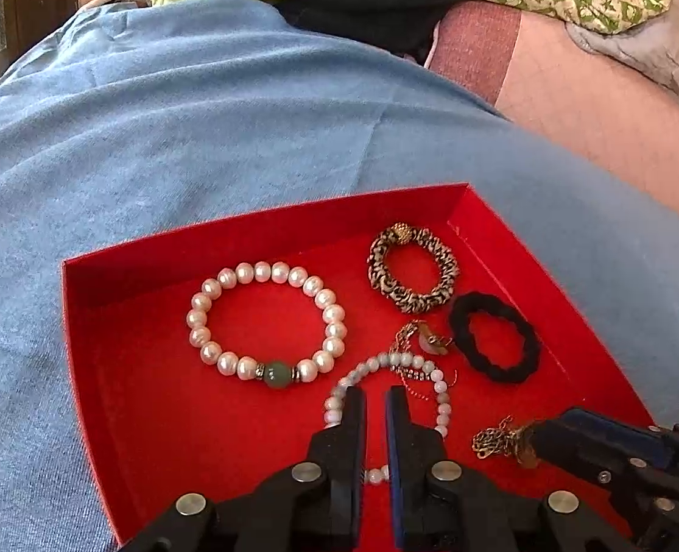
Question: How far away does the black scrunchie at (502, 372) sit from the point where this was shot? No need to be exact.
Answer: 17 cm

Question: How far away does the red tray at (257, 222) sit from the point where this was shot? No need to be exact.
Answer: 17 cm

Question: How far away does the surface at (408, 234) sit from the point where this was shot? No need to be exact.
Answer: 22 cm

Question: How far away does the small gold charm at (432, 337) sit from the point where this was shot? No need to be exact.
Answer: 18 cm

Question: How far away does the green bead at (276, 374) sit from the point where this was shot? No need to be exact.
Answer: 15 cm

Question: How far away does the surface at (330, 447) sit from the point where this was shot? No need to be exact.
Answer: 9 cm

